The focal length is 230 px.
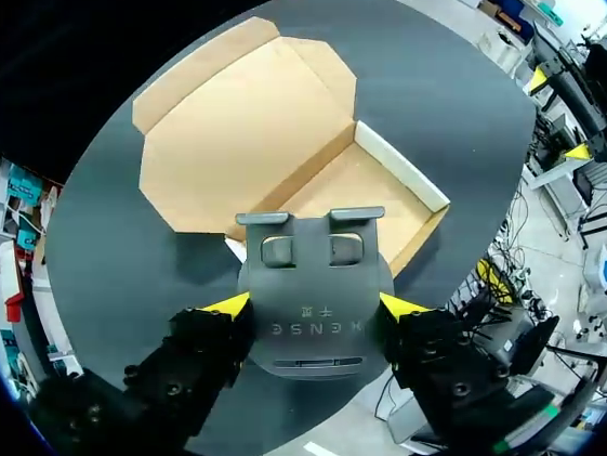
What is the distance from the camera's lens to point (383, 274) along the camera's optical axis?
10.5 cm

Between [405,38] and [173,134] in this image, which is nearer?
[173,134]

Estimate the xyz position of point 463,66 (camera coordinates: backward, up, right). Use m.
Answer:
(-0.283, 0.317, 0.316)

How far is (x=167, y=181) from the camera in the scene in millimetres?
192

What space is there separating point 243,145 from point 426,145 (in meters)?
0.233

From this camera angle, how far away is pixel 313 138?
22.6 centimetres

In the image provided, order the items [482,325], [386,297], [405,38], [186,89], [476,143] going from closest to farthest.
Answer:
[386,297], [186,89], [476,143], [405,38], [482,325]

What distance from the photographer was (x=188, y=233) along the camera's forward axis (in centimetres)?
27.1

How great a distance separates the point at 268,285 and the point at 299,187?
17.6 centimetres

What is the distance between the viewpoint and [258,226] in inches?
3.99

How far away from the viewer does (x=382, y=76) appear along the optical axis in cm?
28.8

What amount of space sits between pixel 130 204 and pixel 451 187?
47.4 cm

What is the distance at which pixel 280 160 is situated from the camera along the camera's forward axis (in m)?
0.222

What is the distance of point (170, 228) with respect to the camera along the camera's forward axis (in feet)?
0.901

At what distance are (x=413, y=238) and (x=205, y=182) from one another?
0.230m

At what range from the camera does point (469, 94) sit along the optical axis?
27.1 centimetres

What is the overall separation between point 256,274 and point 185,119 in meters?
0.180

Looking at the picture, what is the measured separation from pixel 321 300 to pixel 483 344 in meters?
1.095

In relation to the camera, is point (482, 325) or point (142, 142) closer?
point (142, 142)

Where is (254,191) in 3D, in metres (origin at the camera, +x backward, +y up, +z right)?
(-0.222, 0.036, -0.049)

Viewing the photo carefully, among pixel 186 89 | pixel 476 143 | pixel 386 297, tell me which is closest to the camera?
pixel 386 297

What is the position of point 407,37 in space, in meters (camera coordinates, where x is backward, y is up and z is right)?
(-0.304, 0.382, 0.205)
